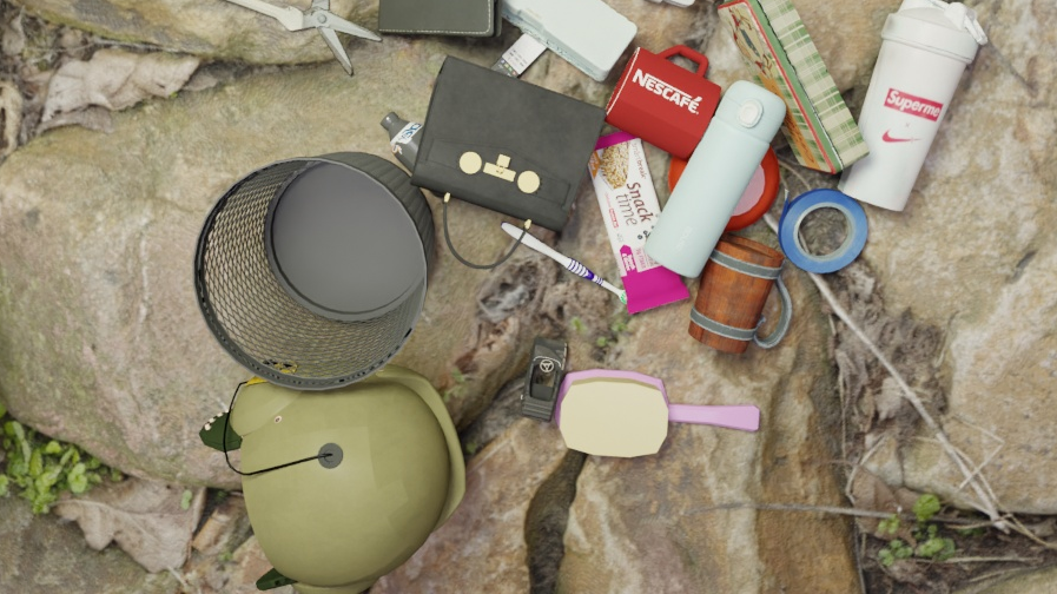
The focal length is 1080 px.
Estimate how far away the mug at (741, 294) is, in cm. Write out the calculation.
Endpoints: (734, 235), (735, 353)
Real size: about 12.9 cm
Size in the image = sqrt((735 - 734)^2 + (353 - 235)^2) = 118 px
Depth = focal length * real size / size in the image = 1080 * 12.9 / 118 = 118.1 cm
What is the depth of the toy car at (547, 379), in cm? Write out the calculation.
Endpoints: (554, 339), (536, 419)
Real size: about 9.1 cm
Size in the image = sqrt((554 - 536)^2 + (419 - 339)^2) = 82 px
Depth = focal length * real size / size in the image = 1080 * 9.1 / 82 = 119.9 cm
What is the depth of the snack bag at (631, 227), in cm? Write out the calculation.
Endpoints: (612, 134), (663, 306)
Real size: about 19.7 cm
Size in the image = sqrt((663 - 612)^2 + (306 - 134)^2) = 179 px
Depth = focal length * real size / size in the image = 1080 * 19.7 / 179 = 118.9 cm
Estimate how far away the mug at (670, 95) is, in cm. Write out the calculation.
Endpoints: (689, 47), (644, 141)
Real size: about 11.0 cm
Size in the image = sqrt((689 - 644)^2 + (141 - 47)^2) = 104 px
Depth = focal length * real size / size in the image = 1080 * 11.0 / 104 = 114.2 cm
